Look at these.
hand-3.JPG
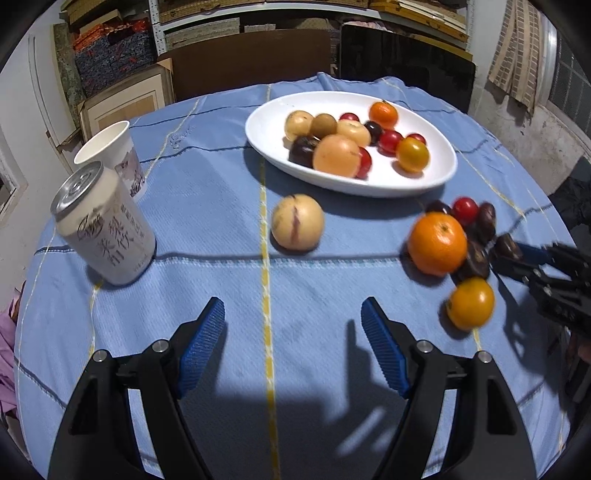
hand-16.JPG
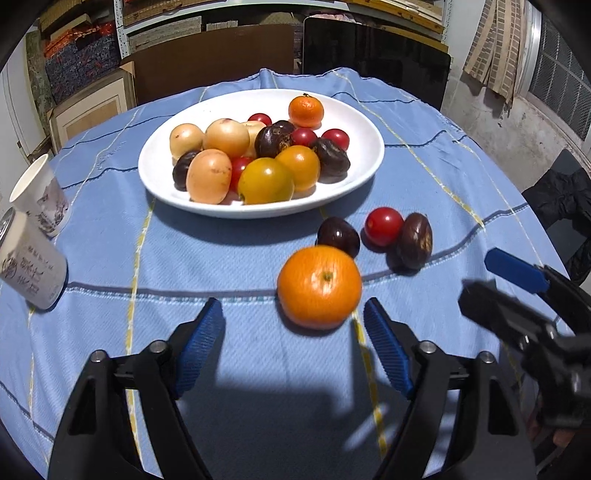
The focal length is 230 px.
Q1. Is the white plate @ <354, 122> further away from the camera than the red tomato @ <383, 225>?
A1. yes

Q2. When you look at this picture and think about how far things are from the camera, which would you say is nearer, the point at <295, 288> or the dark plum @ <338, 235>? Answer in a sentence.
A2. Checking the point at <295, 288> against the dark plum @ <338, 235>, the one with less depth is the point at <295, 288>.

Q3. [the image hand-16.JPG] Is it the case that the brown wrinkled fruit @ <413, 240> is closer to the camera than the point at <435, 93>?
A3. yes

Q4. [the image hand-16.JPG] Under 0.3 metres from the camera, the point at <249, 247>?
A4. yes

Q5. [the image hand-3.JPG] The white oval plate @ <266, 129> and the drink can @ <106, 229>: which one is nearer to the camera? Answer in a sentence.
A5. Weighing the white oval plate @ <266, 129> against the drink can @ <106, 229> for camera distance, the nearer is the drink can.

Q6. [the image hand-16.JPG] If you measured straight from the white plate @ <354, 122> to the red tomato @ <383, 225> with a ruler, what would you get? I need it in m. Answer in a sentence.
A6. The vector from the white plate @ <354, 122> to the red tomato @ <383, 225> has a length of 0.16 metres.

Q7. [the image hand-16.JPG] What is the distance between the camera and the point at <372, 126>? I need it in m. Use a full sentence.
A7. The distance between the camera and the point at <372, 126> comes out to 0.22 metres.

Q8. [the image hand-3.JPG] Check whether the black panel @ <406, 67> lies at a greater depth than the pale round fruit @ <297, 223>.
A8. yes

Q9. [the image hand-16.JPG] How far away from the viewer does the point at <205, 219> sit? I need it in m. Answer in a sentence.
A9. Seen from the camera, the point at <205, 219> lies at a depth of 0.18 metres.

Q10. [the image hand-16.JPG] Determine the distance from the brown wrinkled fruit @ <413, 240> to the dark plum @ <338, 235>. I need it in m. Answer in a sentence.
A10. The segment joining the brown wrinkled fruit @ <413, 240> and the dark plum @ <338, 235> has a length of 0.05 metres.

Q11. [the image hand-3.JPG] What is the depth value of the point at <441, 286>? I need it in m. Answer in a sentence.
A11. The point at <441, 286> appears at a camera distance of 0.15 metres.

